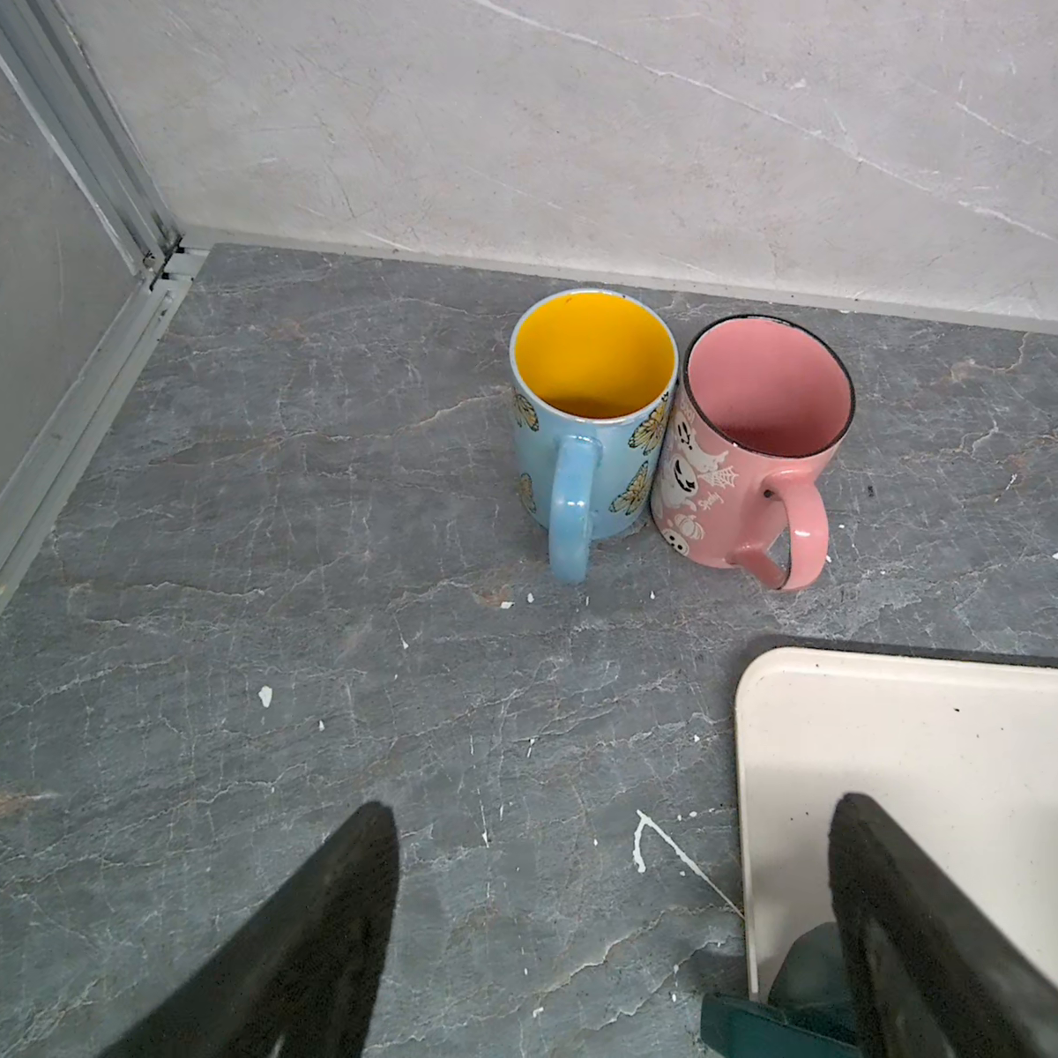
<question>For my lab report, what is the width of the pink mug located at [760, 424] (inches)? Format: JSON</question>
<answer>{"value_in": 3.0}</answer>
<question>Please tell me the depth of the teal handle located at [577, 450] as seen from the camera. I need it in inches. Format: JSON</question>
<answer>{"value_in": 10.8}</answer>
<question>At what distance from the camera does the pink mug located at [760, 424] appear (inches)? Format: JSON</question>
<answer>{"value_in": 13.8}</answer>
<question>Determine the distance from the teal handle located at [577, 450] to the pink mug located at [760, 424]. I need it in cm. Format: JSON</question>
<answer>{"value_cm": 12.9}</answer>
